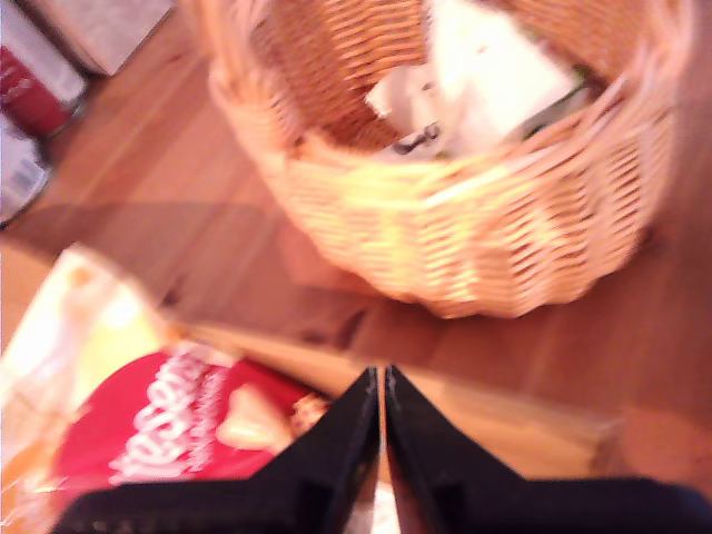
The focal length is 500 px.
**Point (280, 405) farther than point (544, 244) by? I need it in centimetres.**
3.5

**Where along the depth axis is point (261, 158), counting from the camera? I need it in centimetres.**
20.7

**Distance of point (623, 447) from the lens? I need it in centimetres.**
22.3

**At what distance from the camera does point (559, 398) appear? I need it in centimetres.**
24.1

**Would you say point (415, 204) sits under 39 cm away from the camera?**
Yes.

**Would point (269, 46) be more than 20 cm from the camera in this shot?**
Yes.

